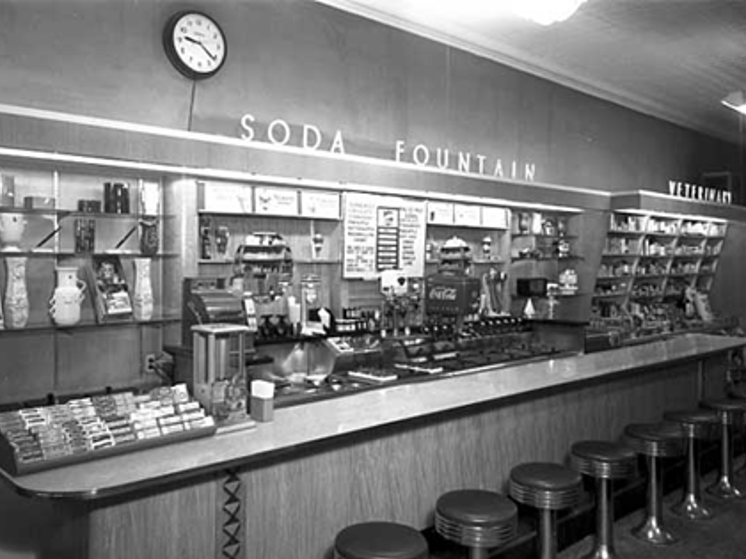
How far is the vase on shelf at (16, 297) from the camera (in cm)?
372.7
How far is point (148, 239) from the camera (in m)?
4.254
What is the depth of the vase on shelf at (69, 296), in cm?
388.9
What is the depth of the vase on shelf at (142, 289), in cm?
419.1
